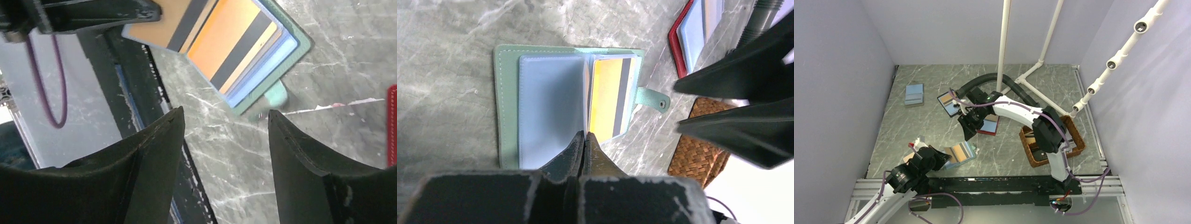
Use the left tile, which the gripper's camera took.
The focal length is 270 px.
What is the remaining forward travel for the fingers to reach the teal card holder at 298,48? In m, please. Estimated 0.075 m.
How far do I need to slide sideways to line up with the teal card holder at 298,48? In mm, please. Roughly 55 mm right.
